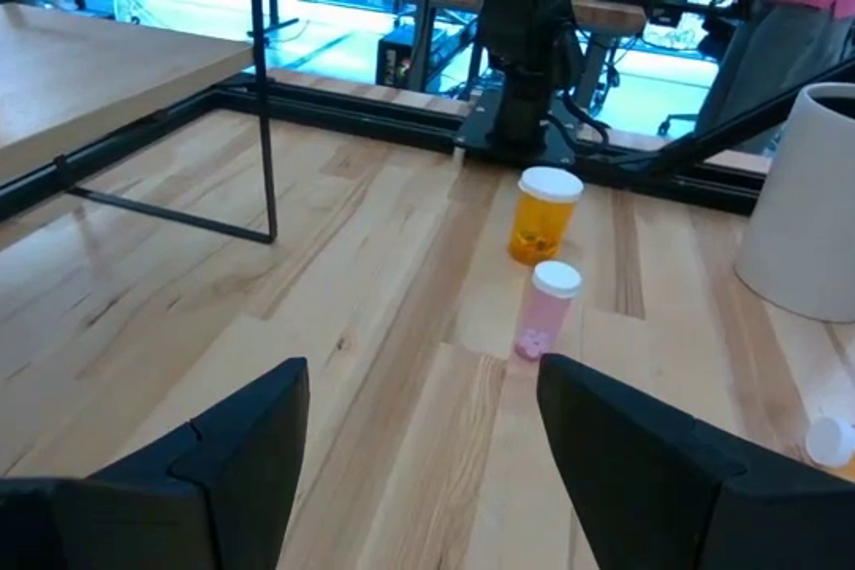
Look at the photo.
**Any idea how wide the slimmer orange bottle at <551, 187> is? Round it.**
4 cm or so.

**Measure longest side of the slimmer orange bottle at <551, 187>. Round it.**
Estimated 7 cm.

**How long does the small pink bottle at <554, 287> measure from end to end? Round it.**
It's 7 cm long.

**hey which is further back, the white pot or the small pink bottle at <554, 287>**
Looks like the white pot.

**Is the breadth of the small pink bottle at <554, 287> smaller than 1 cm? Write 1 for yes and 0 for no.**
0

